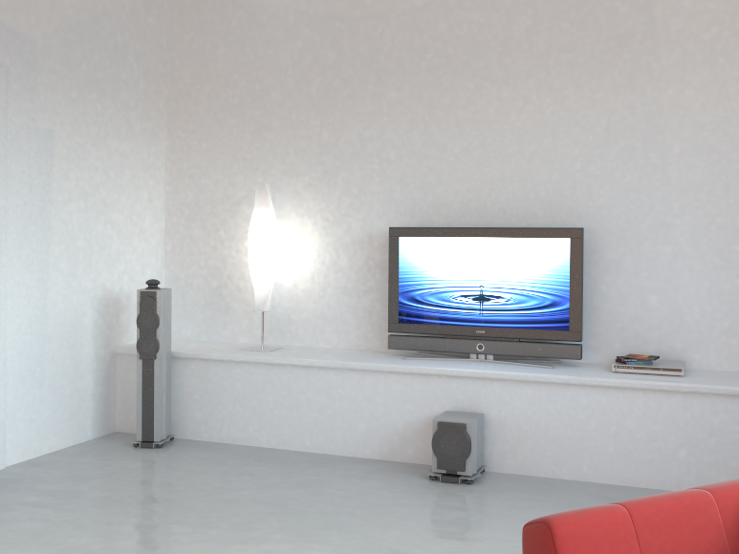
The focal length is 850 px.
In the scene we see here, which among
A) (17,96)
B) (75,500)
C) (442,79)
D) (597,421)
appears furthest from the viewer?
(442,79)

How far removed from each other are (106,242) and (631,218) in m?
3.79

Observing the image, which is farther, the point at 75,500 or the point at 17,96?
the point at 17,96

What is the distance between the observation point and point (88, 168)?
20.2 ft

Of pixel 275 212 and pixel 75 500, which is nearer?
pixel 75 500

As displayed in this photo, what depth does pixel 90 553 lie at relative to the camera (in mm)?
4037

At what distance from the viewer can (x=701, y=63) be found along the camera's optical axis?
5.42 metres

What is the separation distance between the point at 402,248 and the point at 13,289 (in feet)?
8.47

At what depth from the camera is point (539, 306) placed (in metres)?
5.64

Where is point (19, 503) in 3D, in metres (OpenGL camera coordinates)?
(-1.93, -1.25, -4.78)

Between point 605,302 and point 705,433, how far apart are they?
3.70ft

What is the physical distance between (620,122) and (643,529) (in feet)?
12.2

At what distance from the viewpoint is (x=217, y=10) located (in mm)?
6759

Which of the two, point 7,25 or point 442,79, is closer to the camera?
point 7,25

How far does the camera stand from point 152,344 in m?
5.98

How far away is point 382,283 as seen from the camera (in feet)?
20.7

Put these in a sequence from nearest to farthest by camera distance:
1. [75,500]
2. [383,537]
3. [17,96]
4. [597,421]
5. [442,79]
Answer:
[383,537]
[75,500]
[597,421]
[17,96]
[442,79]

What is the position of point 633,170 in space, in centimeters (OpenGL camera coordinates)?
(177, 71, -561)

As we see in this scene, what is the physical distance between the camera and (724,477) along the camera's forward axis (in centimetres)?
492

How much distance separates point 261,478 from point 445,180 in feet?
7.97

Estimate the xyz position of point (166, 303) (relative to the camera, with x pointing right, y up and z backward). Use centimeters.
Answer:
(-145, -19, -611)

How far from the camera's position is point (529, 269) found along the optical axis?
566cm

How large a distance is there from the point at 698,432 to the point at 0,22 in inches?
195
